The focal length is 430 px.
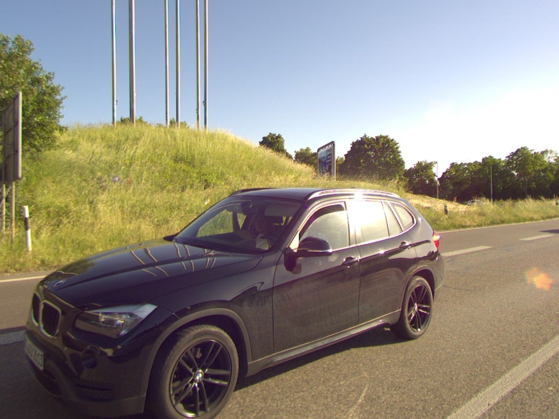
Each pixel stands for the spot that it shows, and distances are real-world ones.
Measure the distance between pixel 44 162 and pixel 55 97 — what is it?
3.37 metres

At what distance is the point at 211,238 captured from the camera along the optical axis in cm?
404

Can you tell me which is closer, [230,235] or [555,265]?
[230,235]

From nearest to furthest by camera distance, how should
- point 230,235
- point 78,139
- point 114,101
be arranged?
point 230,235
point 78,139
point 114,101

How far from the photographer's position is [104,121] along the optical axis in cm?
3053

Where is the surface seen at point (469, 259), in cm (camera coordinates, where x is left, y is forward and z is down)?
(-421, 1000, 106)

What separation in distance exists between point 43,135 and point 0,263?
13095 millimetres

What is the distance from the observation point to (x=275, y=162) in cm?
3020

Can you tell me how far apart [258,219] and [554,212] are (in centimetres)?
3022

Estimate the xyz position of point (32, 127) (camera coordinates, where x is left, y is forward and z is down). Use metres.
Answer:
(11.56, 19.04, -3.68)

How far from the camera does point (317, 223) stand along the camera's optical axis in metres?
4.37

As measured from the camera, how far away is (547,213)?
2831cm

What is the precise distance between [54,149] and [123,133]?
6.07m

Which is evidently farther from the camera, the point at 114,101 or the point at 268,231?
the point at 114,101

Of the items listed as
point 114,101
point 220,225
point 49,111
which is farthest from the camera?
point 114,101

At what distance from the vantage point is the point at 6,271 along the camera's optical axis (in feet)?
24.4

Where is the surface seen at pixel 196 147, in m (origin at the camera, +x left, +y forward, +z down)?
(5.41, 27.30, -3.88)

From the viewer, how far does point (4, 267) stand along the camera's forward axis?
7586 millimetres

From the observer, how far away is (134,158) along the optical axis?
21950 mm

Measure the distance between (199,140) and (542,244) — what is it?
20.3 meters

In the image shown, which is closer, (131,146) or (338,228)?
(338,228)

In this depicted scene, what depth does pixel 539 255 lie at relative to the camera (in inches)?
421

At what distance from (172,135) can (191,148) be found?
2.50 metres
